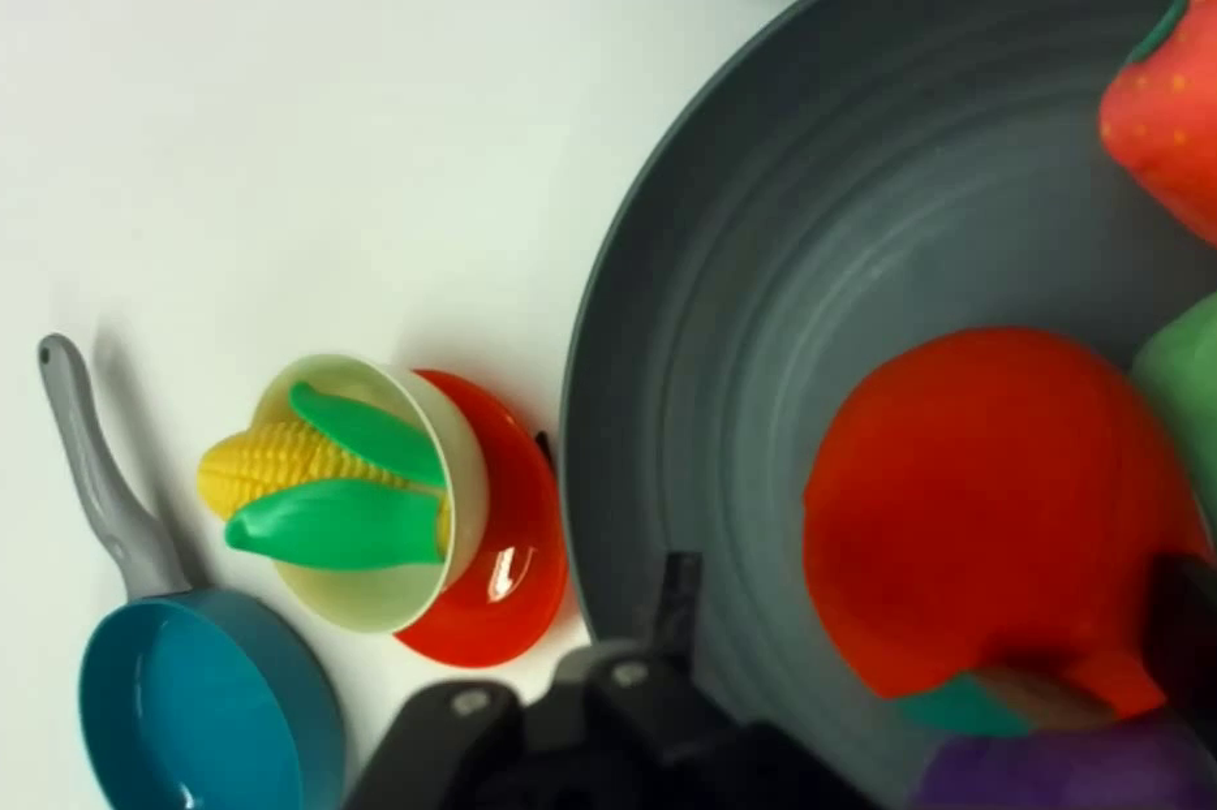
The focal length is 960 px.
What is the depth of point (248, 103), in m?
0.306
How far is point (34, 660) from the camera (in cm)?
42.3
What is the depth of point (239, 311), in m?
0.328
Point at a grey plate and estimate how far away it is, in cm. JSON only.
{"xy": [699, 300], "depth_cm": 24.5}
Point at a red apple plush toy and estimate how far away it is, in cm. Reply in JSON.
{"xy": [992, 508], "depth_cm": 15.9}
